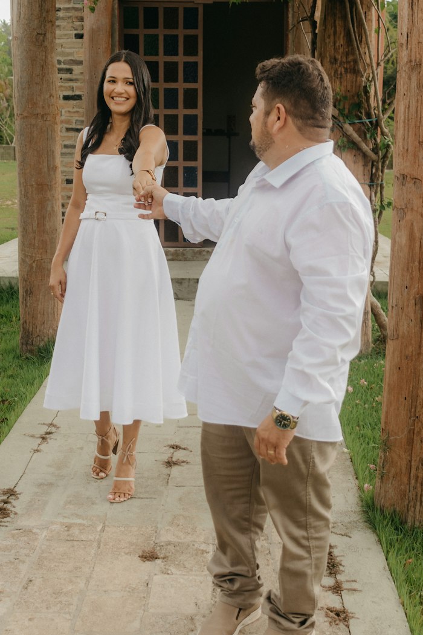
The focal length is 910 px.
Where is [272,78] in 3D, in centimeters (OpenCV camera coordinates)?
(17, -65, 250)

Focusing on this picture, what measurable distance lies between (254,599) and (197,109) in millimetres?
8216

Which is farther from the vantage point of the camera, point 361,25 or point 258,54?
point 258,54

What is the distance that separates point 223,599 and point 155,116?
8.27 metres

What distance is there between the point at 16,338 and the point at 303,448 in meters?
4.93

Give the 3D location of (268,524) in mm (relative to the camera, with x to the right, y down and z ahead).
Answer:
(248, 909, 3958)

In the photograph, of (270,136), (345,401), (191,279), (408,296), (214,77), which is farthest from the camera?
(214,77)

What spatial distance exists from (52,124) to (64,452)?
275 cm

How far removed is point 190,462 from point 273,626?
1879 millimetres

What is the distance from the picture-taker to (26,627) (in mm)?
3024

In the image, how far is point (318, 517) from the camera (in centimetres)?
266

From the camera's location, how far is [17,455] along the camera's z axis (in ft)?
15.3

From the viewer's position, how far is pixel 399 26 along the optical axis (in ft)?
12.1

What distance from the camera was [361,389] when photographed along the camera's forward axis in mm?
5799

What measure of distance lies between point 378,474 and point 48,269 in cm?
338

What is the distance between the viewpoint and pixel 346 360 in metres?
2.51

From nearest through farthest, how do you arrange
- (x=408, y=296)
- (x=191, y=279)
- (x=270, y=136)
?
1. (x=270, y=136)
2. (x=408, y=296)
3. (x=191, y=279)

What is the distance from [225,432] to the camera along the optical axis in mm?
2783

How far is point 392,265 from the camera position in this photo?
3756 millimetres

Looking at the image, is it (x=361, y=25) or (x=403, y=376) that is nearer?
(x=403, y=376)

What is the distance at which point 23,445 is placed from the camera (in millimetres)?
4810

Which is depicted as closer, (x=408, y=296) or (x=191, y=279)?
(x=408, y=296)

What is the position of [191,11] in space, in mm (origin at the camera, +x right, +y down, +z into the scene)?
(-216, -3361, 10083)
